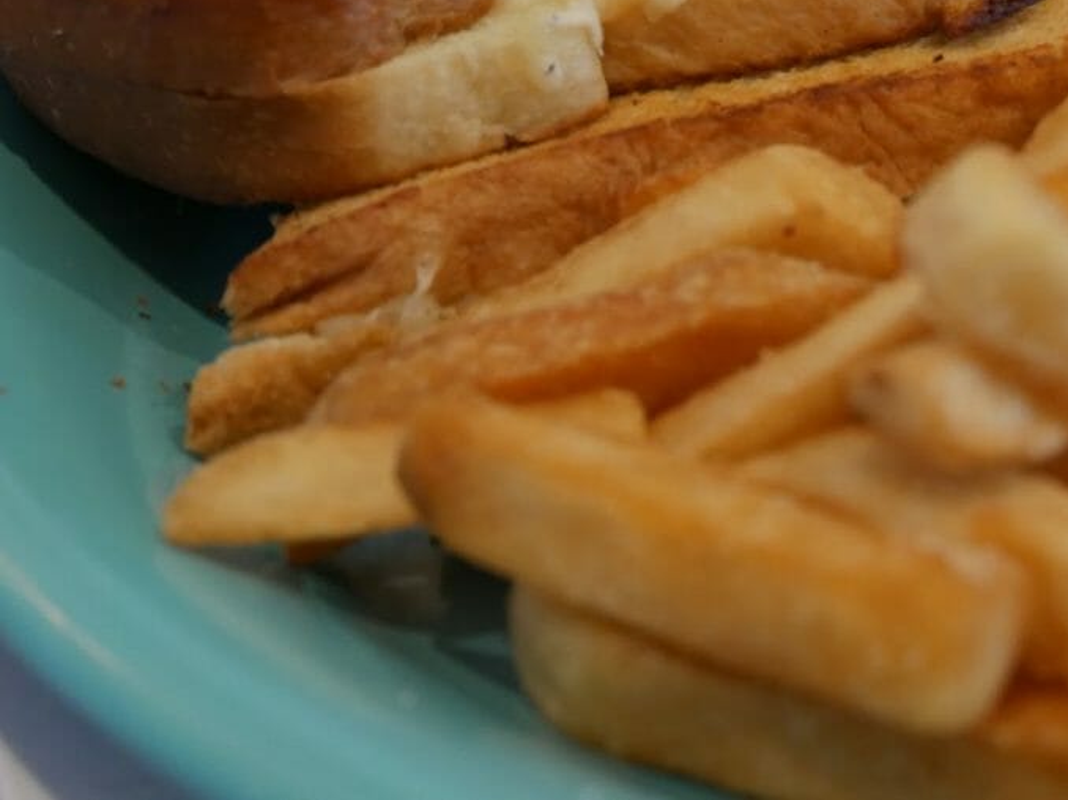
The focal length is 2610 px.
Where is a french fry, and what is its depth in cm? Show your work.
Position in the image: (719, 566)
Edges: (404, 454), (1008, 666)
Apparent size = √((1008 − 404)² + (666 − 454)²) = 640 px
Real size ≈ 5.6 cm
Distance = focal length × real size / apparent size = 2610 × 5.6 / 640 = 22.8 cm
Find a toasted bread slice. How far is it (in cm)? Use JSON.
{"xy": [563, 60], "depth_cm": 30.6}
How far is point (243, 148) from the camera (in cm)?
30.3
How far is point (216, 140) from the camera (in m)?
0.303
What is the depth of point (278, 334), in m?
0.286
